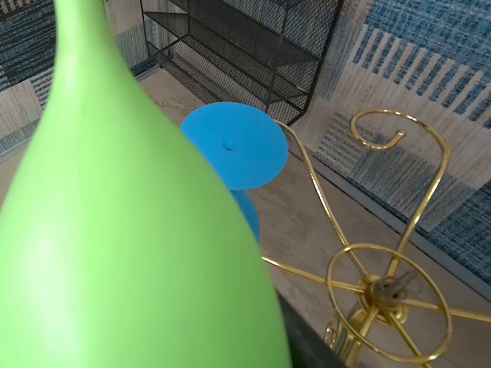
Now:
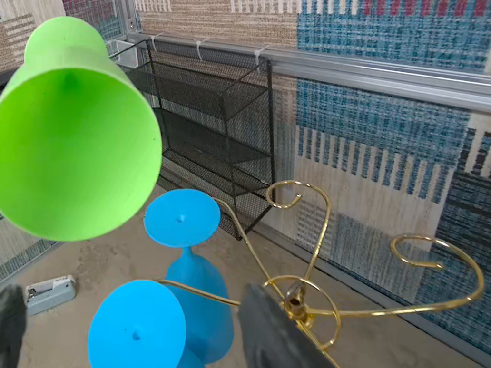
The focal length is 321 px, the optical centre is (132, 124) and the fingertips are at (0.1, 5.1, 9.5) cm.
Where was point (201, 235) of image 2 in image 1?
[263, 178]
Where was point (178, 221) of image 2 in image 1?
[225, 149]
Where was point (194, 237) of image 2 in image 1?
[254, 180]
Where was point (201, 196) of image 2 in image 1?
[254, 116]
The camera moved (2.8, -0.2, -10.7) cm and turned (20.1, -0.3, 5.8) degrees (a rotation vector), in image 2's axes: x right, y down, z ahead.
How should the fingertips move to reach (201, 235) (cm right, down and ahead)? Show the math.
Same point in image 1: (263, 178)
Lens distortion: small
Corrected for the turn = (263, 178) rotated by (-20.1, 0.3, -5.8) degrees = (293, 290)
Disparity in x = 293 - 201 = 92 px
Pixels from centre = 293 - 132 = 161 px
Depth = (focal length * move right - pixels from centre * move ahead) / disparity = (321 * 2.8 - 161 * (-10.7)) / 92 = (898.8 - (-1722.7)) / 92 = 2621.5 / 92 = 28.5 cm
Right of the camera ~ 6.1 cm
Down from the camera ~ 9.2 cm
From the fingertips = (right, down, depth) - fingertips = (6.1, 9.2, 28.5) - (0.1, 5.1, 9.5) = (6.0, 4.1, 19.0) cm
Between the fingers? no
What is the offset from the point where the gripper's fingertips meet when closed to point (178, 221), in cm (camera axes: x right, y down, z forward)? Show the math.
Same point in image 1: (225, 149)
Lens distortion: small
Corrected for the turn = (225, 149) rotated by (-20.1, 0.3, -5.8) degrees = (244, 259)
Disparity in x = 244 - 178 = 66 px
Pixels from centre = 244 - 132 = 112 px
Depth = (focal length * move right - pixels from centre * move ahead) / disparity = (321 * 2.8 - 112 * (-10.7)) / 66 = (898.8 - (-1198.4)) / 66 = 2097.2 / 66 = 31.8 cm
Right of the camera ~ 4.5 cm
Down from the camera ~ 9.0 cm
From the fingertips = (right, down, depth) - fingertips = (4.5, 9.0, 31.8) - (0.1, 5.1, 9.5) = (4.4, 3.9, 22.3) cm
Between the fingers? no
